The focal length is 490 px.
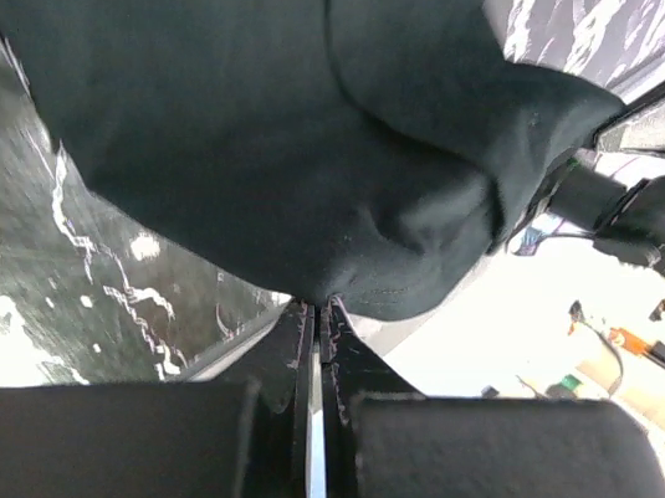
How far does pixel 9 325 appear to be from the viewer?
0.190 meters

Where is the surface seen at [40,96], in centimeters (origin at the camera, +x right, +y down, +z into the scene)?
(-9.5, -5.0, 15.4)

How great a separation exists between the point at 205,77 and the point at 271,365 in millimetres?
141

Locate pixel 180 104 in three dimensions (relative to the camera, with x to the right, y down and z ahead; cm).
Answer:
(-6.0, -5.7, 18.9)

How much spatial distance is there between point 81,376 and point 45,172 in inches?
4.29

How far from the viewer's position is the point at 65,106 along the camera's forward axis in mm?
161

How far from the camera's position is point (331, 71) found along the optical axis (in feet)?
0.763

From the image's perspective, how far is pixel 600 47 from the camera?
0.436 meters

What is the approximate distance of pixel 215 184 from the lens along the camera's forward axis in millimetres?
196

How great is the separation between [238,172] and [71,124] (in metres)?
0.064

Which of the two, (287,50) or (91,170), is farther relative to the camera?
(287,50)

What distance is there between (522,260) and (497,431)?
618 millimetres

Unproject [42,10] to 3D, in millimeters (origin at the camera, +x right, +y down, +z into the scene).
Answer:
(-88, -72, 142)

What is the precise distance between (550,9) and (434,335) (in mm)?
332

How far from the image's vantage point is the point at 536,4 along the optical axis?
32.6 cm

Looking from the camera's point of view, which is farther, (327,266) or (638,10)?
(638,10)

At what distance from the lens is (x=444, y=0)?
261mm

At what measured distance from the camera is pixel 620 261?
0.474 meters

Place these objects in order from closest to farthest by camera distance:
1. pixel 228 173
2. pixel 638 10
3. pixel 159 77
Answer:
1. pixel 159 77
2. pixel 228 173
3. pixel 638 10

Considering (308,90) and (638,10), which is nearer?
(308,90)

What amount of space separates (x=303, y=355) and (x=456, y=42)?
0.781 ft

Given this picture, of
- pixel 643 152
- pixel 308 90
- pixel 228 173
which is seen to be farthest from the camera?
pixel 643 152

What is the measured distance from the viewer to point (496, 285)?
1.952 ft
